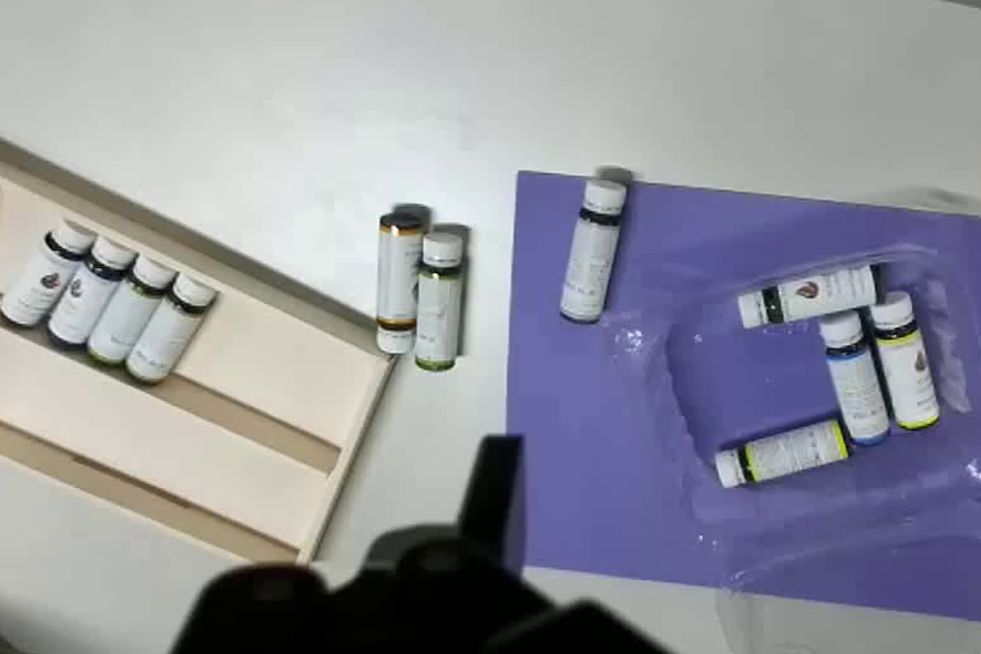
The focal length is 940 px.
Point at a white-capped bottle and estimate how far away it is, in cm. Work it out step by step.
Location: (597, 229)
Edges: (577, 322), (608, 180)
Size in the image = sqrt((608 - 577)^2 + (322 - 180)^2) = 145 px
Actual size ≈ 8.4 cm
Depth = focal length * actual size / size in the image = 940 * 8.4 / 145 = 54.5 cm
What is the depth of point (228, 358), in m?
0.58
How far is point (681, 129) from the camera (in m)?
0.51
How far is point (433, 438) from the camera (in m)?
0.59
